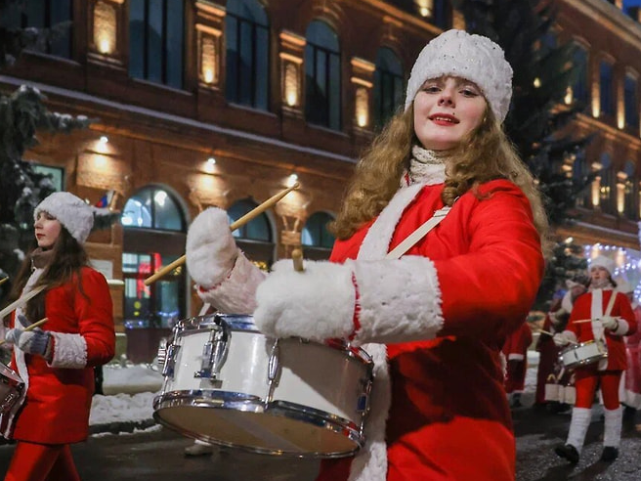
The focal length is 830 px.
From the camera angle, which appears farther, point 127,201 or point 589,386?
point 127,201

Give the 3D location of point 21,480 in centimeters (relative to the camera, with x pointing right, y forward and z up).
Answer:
(-148, 409, -119)

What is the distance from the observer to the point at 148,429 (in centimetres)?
1130

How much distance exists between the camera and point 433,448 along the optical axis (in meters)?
2.08

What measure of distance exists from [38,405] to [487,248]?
3181 millimetres

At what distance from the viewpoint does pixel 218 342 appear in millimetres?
2152

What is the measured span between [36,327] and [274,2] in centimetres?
1868

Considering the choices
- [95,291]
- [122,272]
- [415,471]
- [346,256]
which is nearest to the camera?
[415,471]

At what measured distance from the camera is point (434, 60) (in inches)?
97.4

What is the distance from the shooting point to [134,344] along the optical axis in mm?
18532

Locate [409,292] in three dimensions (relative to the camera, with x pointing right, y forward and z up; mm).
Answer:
(185, 1715, -108)

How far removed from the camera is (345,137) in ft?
80.1

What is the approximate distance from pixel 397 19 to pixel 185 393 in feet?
82.2

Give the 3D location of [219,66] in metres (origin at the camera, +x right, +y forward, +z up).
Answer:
(-2.53, 20.65, 4.34)

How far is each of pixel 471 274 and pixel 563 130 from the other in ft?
120

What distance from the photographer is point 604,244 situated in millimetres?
37423

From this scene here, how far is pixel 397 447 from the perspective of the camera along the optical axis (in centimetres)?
212

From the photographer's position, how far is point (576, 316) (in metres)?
9.91

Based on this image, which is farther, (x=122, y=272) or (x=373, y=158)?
(x=122, y=272)

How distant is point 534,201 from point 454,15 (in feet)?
91.0

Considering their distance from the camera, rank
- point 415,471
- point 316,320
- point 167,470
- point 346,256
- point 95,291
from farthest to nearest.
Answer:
point 167,470 > point 95,291 > point 346,256 > point 415,471 > point 316,320

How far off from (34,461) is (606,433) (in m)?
7.08
